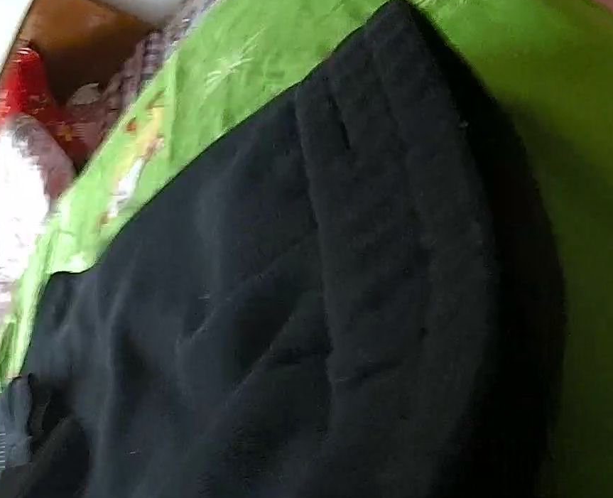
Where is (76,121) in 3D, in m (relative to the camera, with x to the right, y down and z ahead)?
(-0.819, -0.495, 1.406)

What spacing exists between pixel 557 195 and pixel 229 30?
0.947 ft

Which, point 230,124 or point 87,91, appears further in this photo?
point 87,91

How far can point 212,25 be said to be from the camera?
13.89 inches

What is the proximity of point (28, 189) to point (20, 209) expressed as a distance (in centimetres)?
16.6

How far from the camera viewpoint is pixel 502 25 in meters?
0.136

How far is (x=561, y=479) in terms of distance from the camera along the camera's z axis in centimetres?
8.0

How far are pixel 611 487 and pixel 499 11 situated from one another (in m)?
0.157

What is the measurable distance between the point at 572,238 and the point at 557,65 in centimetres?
5.9

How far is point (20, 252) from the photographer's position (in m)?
1.501

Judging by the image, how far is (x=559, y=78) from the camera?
0.114 meters

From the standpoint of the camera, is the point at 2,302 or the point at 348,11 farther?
the point at 2,302

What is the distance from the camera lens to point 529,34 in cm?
12.6

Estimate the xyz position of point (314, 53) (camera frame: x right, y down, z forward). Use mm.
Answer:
(6, -100, 210)

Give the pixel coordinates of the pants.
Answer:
[291,334]

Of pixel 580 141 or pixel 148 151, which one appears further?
pixel 148 151

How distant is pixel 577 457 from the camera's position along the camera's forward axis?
0.261 feet

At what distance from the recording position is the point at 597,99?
10.3 centimetres
